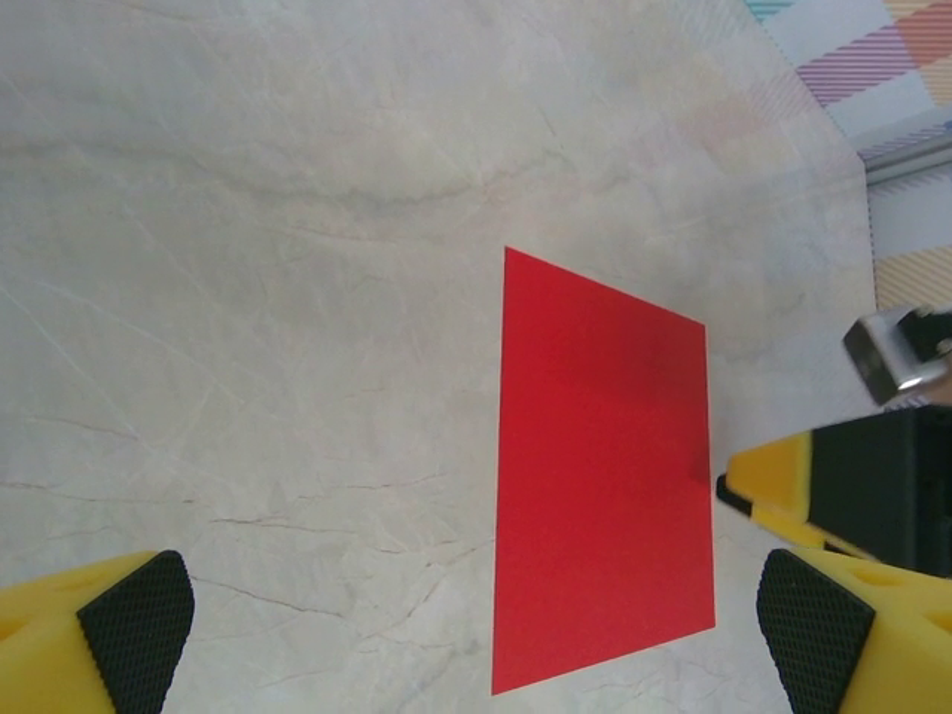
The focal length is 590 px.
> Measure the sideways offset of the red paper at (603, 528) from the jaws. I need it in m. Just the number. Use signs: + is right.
0.067
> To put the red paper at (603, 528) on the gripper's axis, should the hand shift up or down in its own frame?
down
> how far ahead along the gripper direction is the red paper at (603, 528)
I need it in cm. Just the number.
15.7
